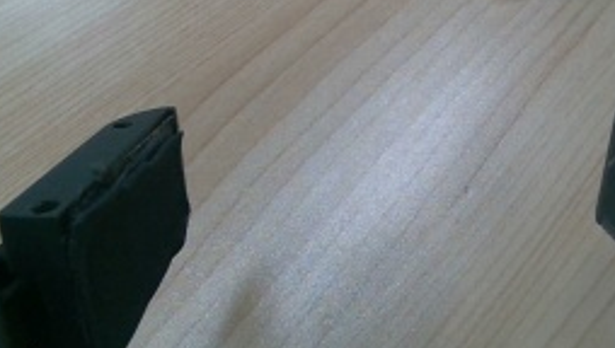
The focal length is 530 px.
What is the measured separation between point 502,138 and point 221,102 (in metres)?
0.083

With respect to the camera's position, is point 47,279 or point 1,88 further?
point 1,88

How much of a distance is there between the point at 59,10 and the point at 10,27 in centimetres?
1.6

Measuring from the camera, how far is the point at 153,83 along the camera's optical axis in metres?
0.165

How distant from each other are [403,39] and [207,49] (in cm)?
6.3

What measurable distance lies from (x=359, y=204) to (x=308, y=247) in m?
0.018

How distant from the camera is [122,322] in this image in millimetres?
82

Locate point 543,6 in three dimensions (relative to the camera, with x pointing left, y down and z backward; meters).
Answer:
(-0.079, -0.057, -0.167)

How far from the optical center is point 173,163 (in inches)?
3.78

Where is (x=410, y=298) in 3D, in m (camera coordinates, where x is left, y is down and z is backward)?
(-0.026, 0.030, -0.129)

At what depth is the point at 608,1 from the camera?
16.5cm

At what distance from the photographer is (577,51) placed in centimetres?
15.7

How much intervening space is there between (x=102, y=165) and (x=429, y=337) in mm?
84

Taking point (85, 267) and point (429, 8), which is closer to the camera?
point (85, 267)

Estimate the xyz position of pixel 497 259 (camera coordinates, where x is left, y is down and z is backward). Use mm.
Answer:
(-48, 22, -131)

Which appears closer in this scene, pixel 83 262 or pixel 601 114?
pixel 83 262

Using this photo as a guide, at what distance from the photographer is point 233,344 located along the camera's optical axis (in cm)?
12.9

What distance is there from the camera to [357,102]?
0.156 meters

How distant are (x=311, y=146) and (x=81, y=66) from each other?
0.079 m

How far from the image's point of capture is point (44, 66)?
0.172 metres

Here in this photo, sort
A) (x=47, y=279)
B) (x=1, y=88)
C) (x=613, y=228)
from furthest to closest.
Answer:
(x=1, y=88), (x=613, y=228), (x=47, y=279)

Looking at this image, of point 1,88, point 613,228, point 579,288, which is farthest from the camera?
point 1,88

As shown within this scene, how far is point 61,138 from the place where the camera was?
0.159 metres
